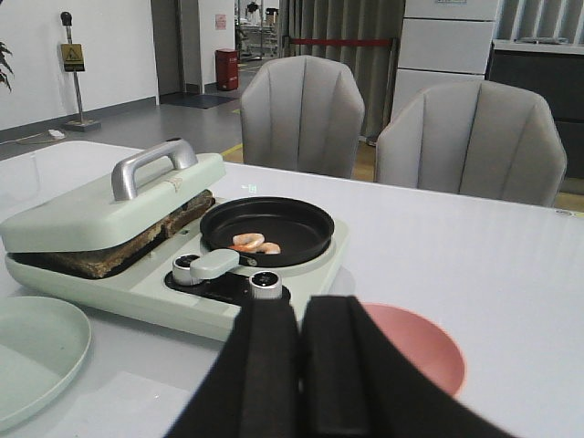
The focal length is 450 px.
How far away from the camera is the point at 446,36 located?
2.91 m

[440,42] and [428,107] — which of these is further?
[440,42]

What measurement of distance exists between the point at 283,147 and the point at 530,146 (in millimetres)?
945

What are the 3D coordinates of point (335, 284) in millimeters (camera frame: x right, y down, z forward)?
(58, 95, 567)

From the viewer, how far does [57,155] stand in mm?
1022

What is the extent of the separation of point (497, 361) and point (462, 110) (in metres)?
0.97

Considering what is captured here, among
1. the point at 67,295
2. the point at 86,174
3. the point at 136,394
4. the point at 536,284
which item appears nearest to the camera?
the point at 136,394

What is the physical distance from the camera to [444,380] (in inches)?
14.31

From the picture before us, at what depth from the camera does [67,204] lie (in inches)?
19.45

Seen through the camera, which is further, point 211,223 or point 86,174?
point 86,174

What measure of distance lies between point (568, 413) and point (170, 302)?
14.45 inches

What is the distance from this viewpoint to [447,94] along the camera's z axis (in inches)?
50.31

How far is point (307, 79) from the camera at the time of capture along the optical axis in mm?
1791

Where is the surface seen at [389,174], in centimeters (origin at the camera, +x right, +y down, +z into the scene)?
(28.2, -9.6, 127.2)

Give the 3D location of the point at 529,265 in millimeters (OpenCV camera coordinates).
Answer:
(336, 79, 635)

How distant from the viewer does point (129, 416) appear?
0.38 metres

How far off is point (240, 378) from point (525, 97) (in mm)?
1329

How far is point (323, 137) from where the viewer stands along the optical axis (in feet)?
5.91

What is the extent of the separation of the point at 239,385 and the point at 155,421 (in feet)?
1.12

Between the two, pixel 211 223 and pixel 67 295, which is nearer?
pixel 67 295

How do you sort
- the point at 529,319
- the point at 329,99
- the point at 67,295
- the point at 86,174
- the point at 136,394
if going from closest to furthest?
the point at 136,394 < the point at 67,295 < the point at 529,319 < the point at 86,174 < the point at 329,99

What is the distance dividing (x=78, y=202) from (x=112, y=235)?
0.09 metres

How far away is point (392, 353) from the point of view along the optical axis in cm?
8.4
